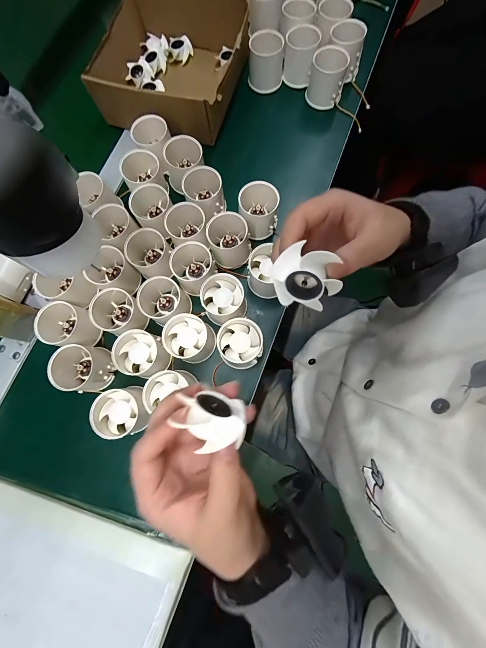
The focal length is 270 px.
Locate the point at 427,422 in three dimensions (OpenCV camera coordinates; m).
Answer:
(0.146, 0.077, 0.213)

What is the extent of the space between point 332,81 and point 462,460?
0.494m

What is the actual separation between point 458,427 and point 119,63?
2.113 feet

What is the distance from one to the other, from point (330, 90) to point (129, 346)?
473mm

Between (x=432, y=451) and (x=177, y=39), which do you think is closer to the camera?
(x=432, y=451)

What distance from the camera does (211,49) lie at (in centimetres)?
46.0

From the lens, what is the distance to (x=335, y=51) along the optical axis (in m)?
0.385

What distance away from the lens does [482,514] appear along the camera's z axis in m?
0.164

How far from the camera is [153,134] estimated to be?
389 millimetres

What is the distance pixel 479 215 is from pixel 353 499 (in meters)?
0.319

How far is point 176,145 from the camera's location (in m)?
0.373

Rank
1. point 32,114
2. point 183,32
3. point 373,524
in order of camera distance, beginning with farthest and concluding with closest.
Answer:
point 183,32, point 373,524, point 32,114

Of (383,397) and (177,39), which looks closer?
(383,397)

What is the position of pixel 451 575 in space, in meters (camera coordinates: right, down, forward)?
(0.127, 0.154, 0.165)

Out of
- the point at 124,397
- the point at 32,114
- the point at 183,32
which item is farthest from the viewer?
the point at 183,32

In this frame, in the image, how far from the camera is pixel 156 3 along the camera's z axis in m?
0.417

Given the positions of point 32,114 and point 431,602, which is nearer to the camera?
point 32,114

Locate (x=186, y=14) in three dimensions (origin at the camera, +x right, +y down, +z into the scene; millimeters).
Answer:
(-87, -480, 419)

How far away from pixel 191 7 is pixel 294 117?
21.6 centimetres

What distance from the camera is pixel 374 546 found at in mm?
227

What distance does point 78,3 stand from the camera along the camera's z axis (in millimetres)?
910

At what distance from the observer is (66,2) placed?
35.22 inches

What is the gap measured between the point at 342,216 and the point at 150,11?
52.6 cm
